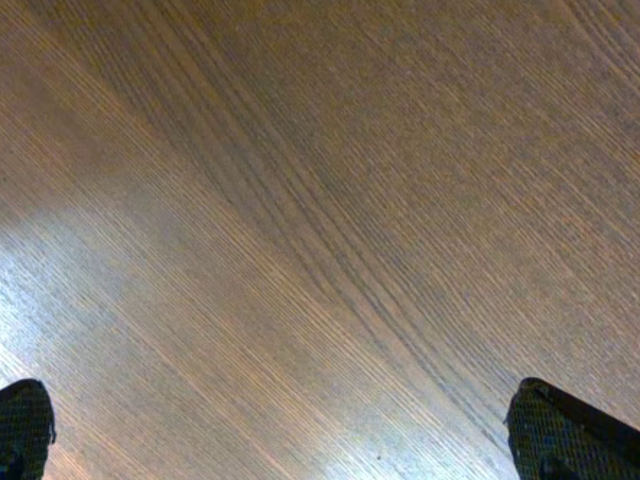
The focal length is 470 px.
the spot at (348,97) depth from viewpoint:
0.23 metres
the spot at (195,20) observed depth:
0.23 metres
the spot at (210,302) behind the spot at (412,94) (depth):
0.04 metres
the spot at (97,271) z distance from camera:
0.27 metres
distance from camera to the spot at (464,304):
0.24 metres
straight-line distance the spot at (97,271) to the spot at (210,302):
0.07 metres
the spot at (184,214) observed depth:
0.25 metres
